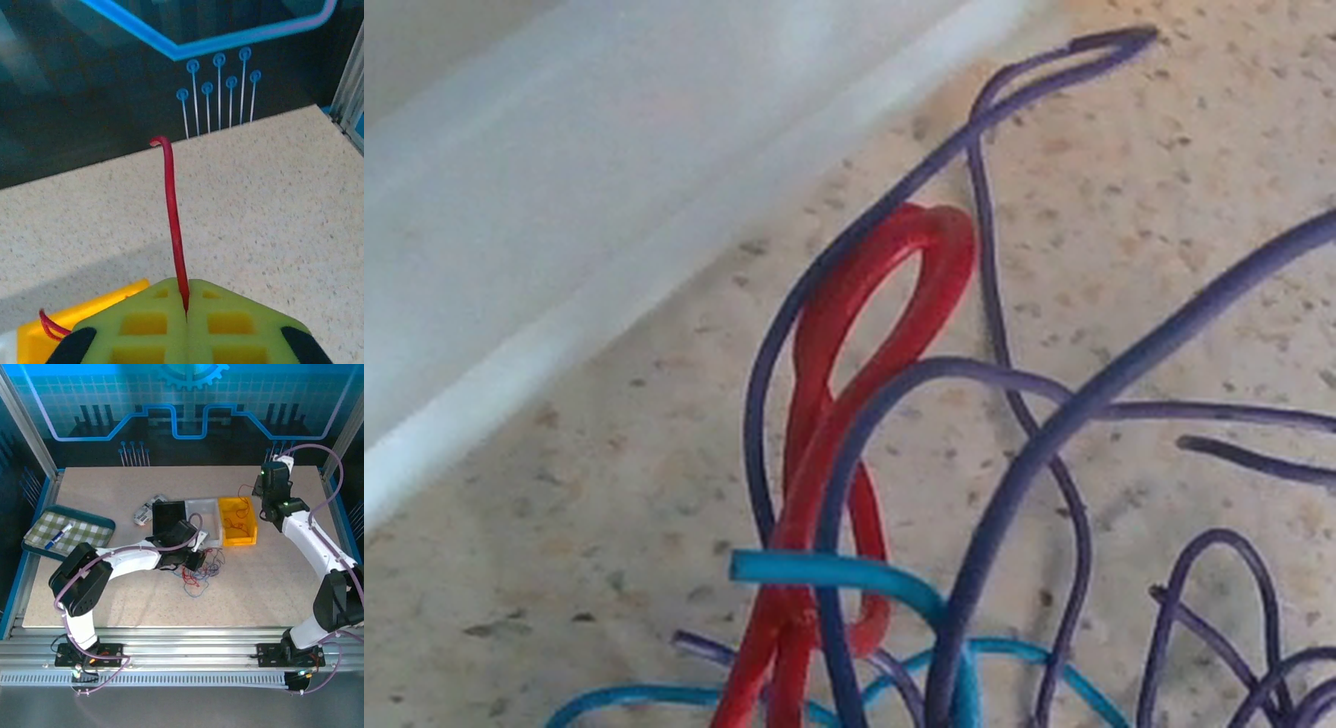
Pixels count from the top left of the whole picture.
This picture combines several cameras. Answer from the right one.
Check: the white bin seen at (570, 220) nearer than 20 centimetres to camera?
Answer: Yes.
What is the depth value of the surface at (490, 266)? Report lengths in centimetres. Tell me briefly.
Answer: The surface at (490, 266) appears at a camera distance of 10.1 centimetres.
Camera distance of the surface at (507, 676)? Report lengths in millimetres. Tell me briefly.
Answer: Looking through the camera, the surface at (507, 676) is about 129 millimetres away.
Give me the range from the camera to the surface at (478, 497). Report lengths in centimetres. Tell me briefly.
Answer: From the lens, the surface at (478, 497) is about 13.3 centimetres away.
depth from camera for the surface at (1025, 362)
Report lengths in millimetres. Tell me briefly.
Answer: In this image, the depth of the surface at (1025, 362) is roughly 149 millimetres.
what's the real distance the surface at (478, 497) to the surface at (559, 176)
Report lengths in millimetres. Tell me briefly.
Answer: The surface at (559, 176) lies at a distance from the surface at (478, 497) of about 47 millimetres.
